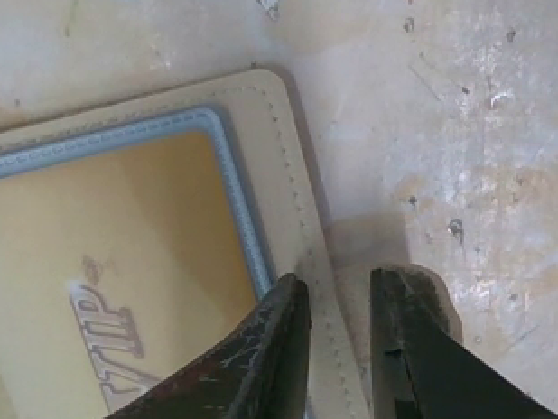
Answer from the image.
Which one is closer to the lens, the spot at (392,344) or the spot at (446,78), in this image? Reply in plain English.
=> The spot at (392,344) sits closer.
